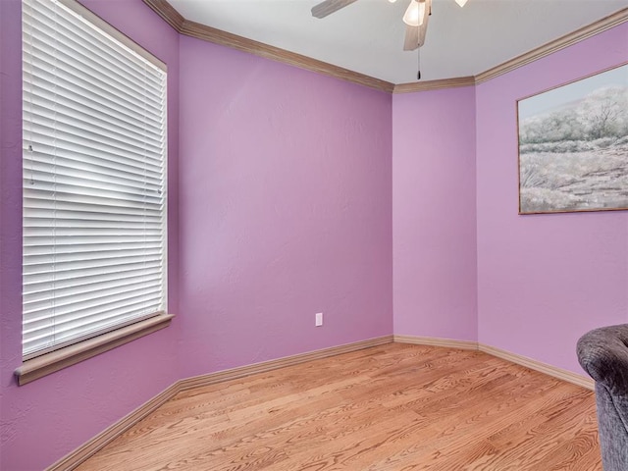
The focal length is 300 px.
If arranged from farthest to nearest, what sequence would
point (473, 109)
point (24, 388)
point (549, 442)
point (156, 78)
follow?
point (473, 109)
point (156, 78)
point (549, 442)
point (24, 388)

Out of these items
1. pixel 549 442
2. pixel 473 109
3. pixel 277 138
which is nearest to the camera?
pixel 549 442

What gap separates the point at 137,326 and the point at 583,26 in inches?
138

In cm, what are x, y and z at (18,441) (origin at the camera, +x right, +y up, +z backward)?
(-116, -81, -118)

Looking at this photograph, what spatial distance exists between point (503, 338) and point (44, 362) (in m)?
3.15

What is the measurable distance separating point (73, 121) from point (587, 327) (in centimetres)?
338

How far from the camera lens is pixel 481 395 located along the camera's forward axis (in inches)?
80.0

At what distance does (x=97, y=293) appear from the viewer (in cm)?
156

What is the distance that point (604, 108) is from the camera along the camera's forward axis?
203cm

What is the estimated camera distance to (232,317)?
2.26m

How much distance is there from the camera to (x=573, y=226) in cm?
220

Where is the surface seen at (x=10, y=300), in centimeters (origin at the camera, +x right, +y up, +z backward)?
(-118, -25, -117)

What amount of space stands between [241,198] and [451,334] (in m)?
2.33

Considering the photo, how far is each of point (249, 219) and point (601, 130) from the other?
100 inches

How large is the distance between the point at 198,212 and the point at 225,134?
0.61 meters

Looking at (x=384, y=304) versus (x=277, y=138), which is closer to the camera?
(x=277, y=138)

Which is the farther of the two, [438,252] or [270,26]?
[438,252]

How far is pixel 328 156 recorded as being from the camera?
8.78ft

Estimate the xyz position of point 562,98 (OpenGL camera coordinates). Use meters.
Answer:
(1.85, 1.02, -2.23)

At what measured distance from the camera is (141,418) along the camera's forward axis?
5.81 ft

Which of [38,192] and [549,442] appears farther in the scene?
[549,442]

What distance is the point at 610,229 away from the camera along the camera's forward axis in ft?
6.65

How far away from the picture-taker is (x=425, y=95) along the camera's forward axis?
2949 mm
